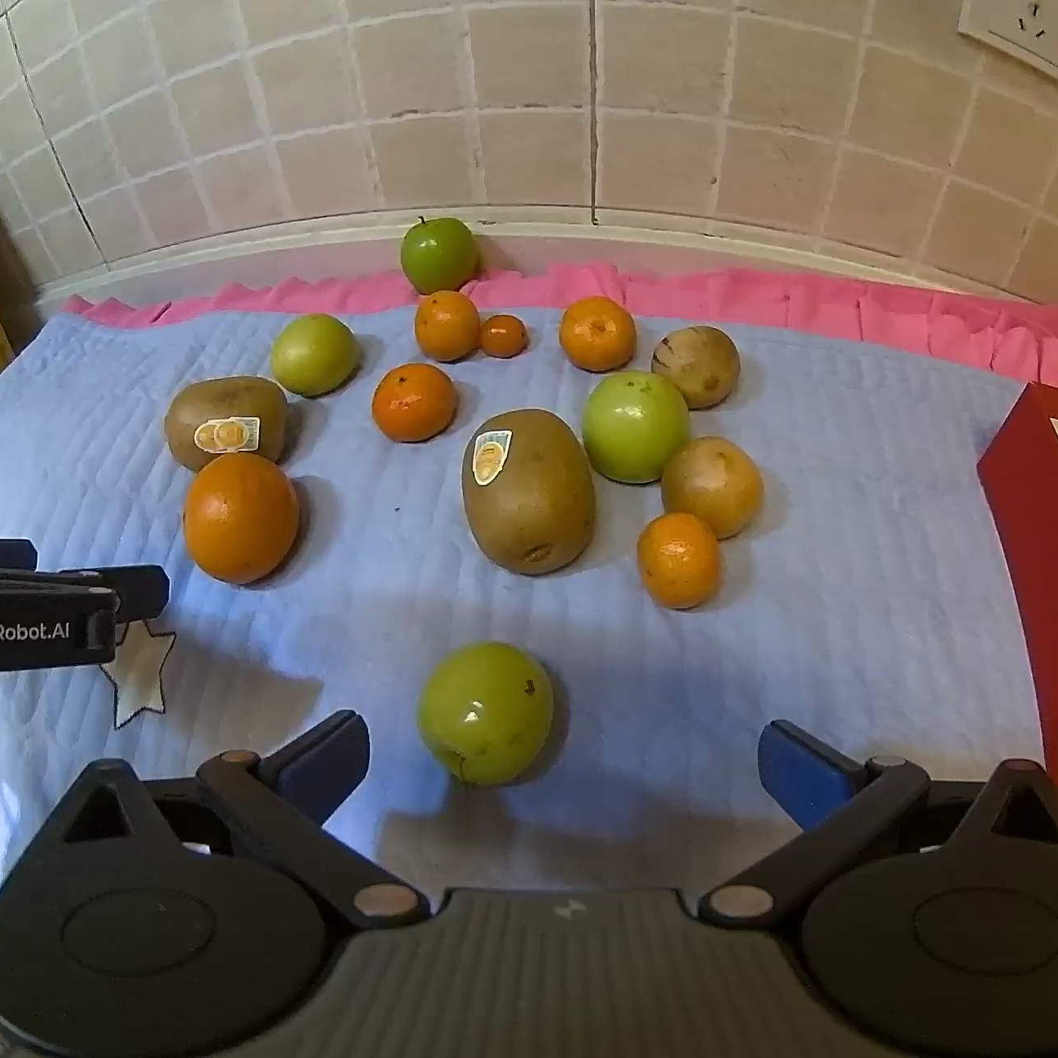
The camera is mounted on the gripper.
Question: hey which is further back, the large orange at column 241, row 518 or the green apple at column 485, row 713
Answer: the large orange

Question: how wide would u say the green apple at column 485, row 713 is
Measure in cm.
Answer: 4.5 cm

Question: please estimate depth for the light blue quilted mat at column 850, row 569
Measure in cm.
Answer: 25.2 cm

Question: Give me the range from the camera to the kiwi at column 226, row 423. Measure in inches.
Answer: 9.9 in

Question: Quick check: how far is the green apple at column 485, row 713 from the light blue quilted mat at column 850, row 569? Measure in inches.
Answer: 6.8 in

